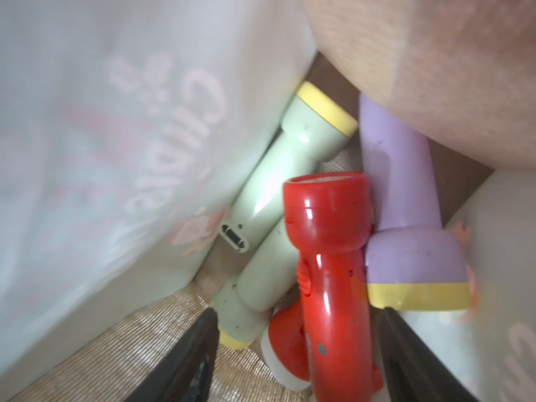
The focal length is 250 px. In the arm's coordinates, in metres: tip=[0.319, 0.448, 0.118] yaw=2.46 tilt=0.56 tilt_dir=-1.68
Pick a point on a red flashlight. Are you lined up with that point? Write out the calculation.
Red flashlight: pixel (326, 237)
Spot straight below the gripper: (314, 298)
Error right in the image: about 0.006 m
Error up in the image: about 0.027 m
Image right, in the arm's axes = (cos(yaw), sin(yaw)) = (cos(2.46), sin(2.46)) = (-0.777, 0.630)
Image up, in the arm's axes = (-sin(yaw), cos(yaw)) = (-0.630, -0.777)
Move = error right * image right + error up * image up = 0.006 * (-0.777, 0.630) + 0.027 * (-0.630, -0.777) = (-0.022, -0.017) m
Goal = tip + move = (0.319, 0.448) + (-0.022, -0.017) = (0.297, 0.431) m
Length of the move = sqrt((-0.022)^2 + (-0.017)^2) = 0.028 m
Lined up (within 0.02 m)? 0.028 >= 0.02, so no
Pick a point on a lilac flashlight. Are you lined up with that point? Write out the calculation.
Lilac flashlight: pixel (405, 199)
Spot straight below the gripper: (314, 298)
Error right in the image: about 0.041 m
Error up in the image: about 0.043 m
Image right, in the arm's axes = (cos(yaw), sin(yaw)) = (cos(2.46), sin(2.46)) = (-0.777, 0.630)
Image up, in the arm's axes = (-sin(yaw), cos(yaw)) = (-0.630, -0.777)
Move = error right * image right + error up * image up = 0.041 * (-0.777, 0.630) + 0.043 * (-0.630, -0.777) = (-0.059, -0.008) m
Goal = tip + move = (0.319, 0.448) + (-0.059, -0.008) = (0.260, 0.440) m
Length of the move = sqrt((-0.059)^2 + (-0.008)^2) = 0.060 m
Lined up (within 0.02 m)? 0.060 >= 0.02, so no
